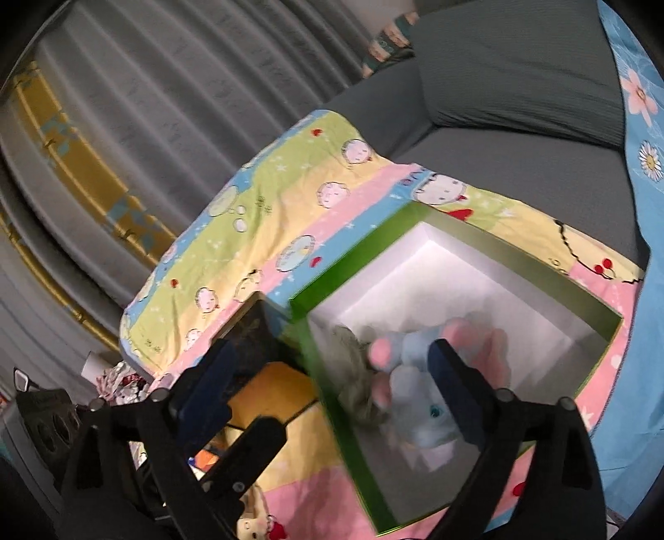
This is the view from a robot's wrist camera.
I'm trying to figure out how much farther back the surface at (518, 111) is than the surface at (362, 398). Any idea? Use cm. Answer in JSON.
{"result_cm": 15}
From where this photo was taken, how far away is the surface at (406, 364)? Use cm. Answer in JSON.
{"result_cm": 17}
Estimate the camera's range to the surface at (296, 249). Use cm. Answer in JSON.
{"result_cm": 54}
